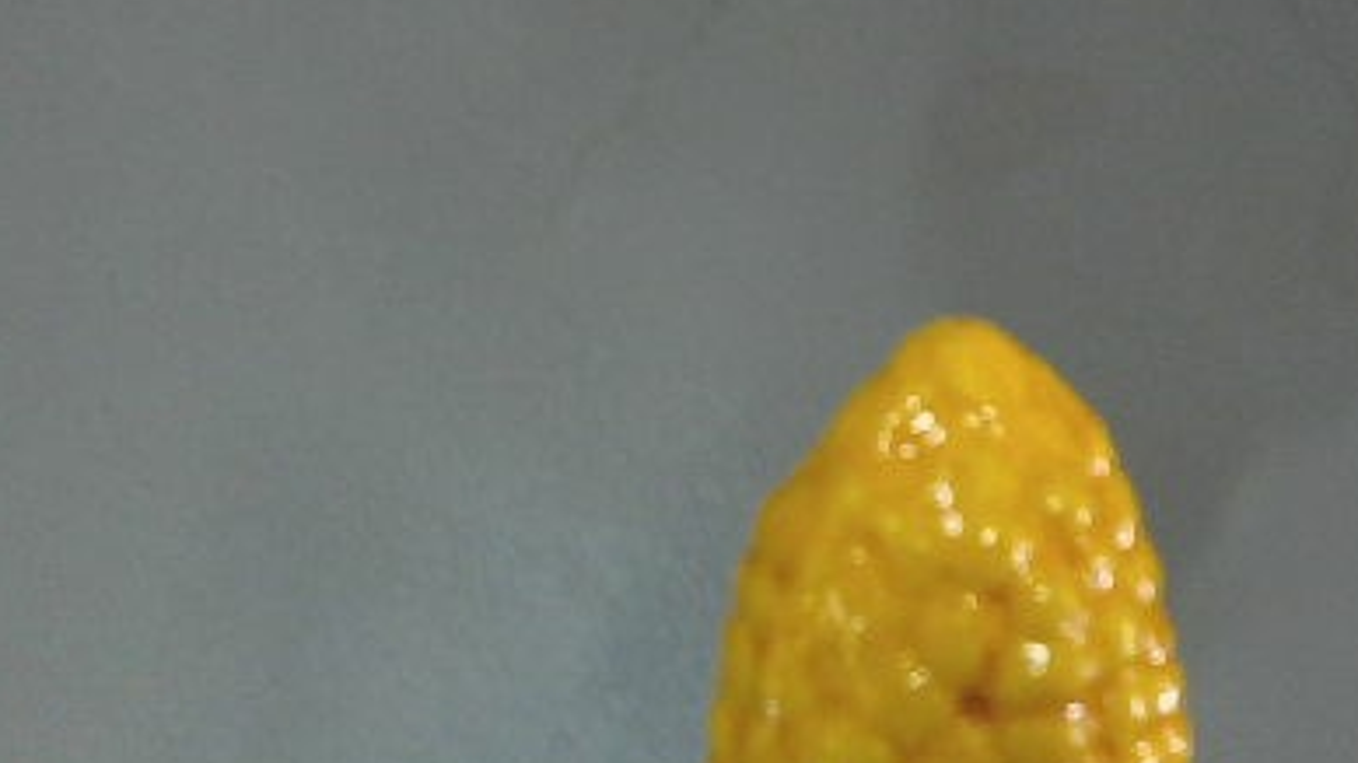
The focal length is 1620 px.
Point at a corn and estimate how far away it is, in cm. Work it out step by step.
Position in the image: (953, 743)
Endpoints: (712, 705), (1184, 705)
Size in the image = 1184 − 712 = 472 px
Physical size ≈ 4.4 cm
Depth = focal length × physical size / size in the image = 1620 × 4.4 / 472 = 15.1 cm
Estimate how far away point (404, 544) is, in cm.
23.4
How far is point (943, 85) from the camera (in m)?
0.206
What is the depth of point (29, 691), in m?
0.251
